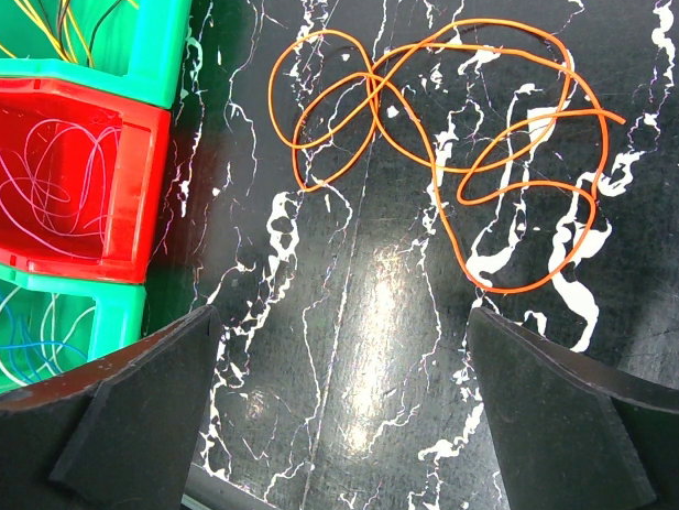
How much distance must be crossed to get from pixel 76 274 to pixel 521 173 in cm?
27.6

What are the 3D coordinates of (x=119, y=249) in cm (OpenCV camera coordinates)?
(-14.8, -0.4, 29.0)

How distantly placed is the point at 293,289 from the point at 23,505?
213 mm

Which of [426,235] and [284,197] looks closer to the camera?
[426,235]

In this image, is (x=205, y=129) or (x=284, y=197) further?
(x=205, y=129)

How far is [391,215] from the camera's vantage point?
24.6 centimetres

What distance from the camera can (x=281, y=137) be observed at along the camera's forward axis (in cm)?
27.5

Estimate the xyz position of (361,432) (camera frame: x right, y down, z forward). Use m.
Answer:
(0.013, 0.104, 0.251)

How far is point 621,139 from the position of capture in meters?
0.195

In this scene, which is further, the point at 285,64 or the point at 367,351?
the point at 285,64

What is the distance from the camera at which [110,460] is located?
81mm

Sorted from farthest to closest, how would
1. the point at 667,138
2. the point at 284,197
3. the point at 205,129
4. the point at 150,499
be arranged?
1. the point at 205,129
2. the point at 284,197
3. the point at 667,138
4. the point at 150,499

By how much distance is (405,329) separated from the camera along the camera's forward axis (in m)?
0.240

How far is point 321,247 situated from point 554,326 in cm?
13.5

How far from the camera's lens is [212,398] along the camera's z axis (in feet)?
0.995

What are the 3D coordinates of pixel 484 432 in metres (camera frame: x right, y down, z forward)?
(0.075, 0.092, 0.219)

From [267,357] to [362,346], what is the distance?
2.71 inches

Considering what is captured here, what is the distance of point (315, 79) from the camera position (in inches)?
10.68

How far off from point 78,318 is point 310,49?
0.289m

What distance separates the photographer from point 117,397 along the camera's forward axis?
0.084m

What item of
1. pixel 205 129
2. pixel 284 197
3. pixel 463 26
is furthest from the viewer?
pixel 205 129

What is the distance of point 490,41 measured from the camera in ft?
0.733

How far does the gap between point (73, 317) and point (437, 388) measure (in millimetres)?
317
